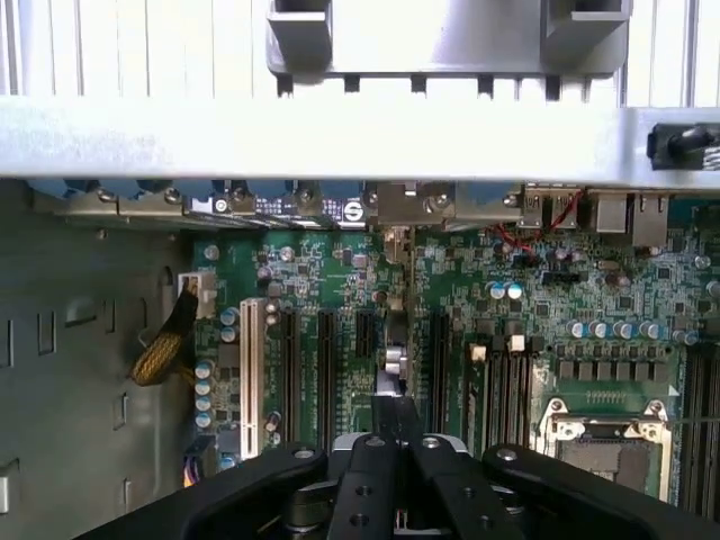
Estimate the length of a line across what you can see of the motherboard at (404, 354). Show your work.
True size ≈ 28.3 cm
Edge pixels: (196, 354), (707, 354)
Size in the image = 707 − 196 = 511 px
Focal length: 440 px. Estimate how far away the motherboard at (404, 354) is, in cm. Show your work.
Distance from the camera = focal length × true size / size in the image = 440 × 28.3 / 511 = 24.4 cm
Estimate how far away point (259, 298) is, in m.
0.241
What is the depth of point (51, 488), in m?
0.147
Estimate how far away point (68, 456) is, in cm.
15.5
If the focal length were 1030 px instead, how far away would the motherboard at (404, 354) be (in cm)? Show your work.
Distance from the camera = focal length × true size / size in the image = 1030 × 28.3 / 511 = 57.0 cm
